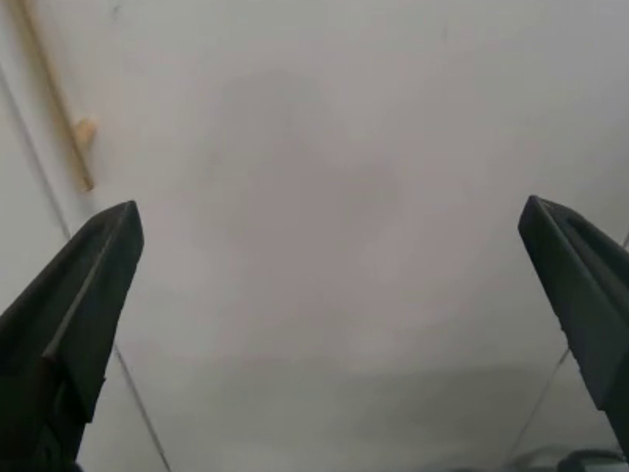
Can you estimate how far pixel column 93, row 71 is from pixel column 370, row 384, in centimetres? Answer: Straight line: 34.5 cm.
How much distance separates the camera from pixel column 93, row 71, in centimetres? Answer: That's 24.2 cm.
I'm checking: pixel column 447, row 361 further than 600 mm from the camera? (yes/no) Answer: No
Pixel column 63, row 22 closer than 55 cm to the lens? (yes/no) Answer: Yes
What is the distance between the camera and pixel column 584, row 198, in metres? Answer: Looks like 0.323 m.
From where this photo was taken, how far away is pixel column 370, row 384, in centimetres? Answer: Close to 46.3 cm.
